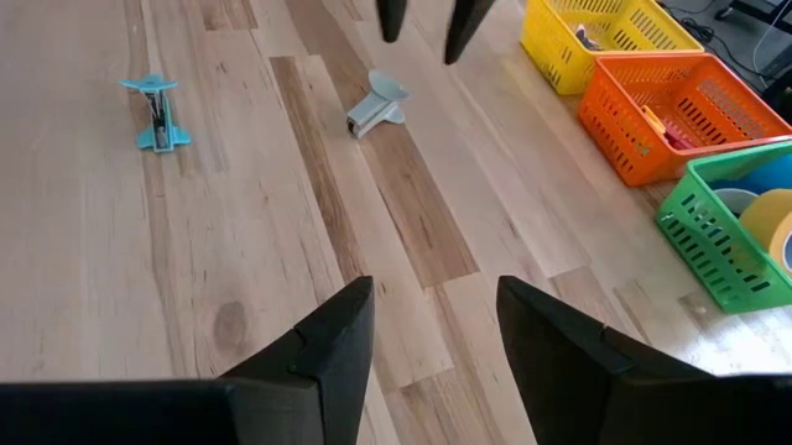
Prompt: If the gripper's lateral error is its position minus the yellow tape roll at (x=765, y=220)'s, with rightward positive in the camera view, is that error positive or negative?
Response: Negative

Prompt: If the camera were level and pointing due south, would the yellow tape roll at (x=765, y=220) be toward the east or west?
Response: West

